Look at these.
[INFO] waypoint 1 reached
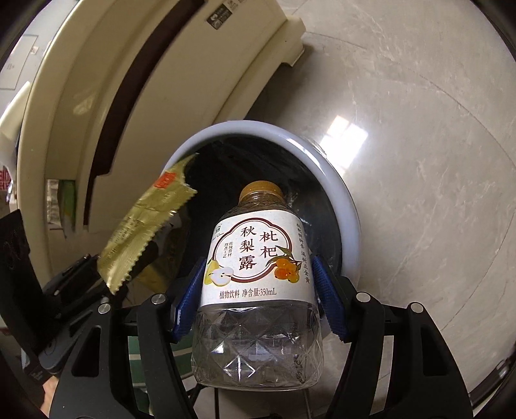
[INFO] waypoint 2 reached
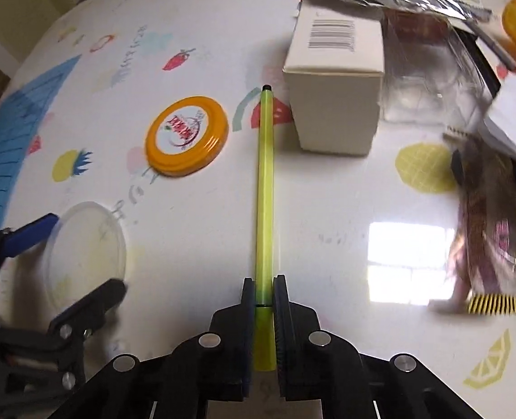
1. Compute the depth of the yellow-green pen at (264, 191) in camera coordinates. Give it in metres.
0.142 metres
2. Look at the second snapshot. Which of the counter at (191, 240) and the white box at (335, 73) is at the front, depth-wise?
the white box
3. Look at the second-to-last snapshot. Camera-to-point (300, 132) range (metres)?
0.385 metres
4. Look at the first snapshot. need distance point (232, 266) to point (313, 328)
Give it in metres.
0.046 metres
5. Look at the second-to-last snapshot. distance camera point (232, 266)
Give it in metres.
0.087 metres
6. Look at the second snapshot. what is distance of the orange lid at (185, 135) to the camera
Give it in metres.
0.163 metres
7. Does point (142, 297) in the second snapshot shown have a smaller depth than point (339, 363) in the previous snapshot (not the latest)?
yes
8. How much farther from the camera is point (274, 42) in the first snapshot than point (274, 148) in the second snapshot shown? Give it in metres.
0.147 metres
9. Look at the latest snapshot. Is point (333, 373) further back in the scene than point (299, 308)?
no
